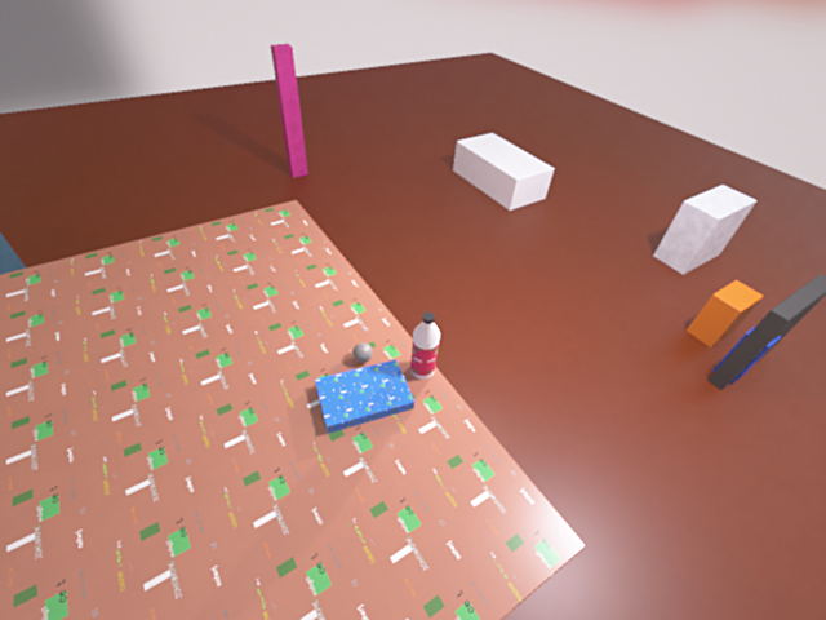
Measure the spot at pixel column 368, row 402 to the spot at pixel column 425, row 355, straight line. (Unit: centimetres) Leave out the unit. 19
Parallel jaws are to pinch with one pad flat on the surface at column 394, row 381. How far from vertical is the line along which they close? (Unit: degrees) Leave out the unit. 0
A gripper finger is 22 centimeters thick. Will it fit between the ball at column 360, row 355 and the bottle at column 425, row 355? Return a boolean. False
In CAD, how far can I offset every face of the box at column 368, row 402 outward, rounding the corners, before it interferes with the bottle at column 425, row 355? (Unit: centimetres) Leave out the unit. 3
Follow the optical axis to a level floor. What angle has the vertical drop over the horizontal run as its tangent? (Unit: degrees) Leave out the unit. 45
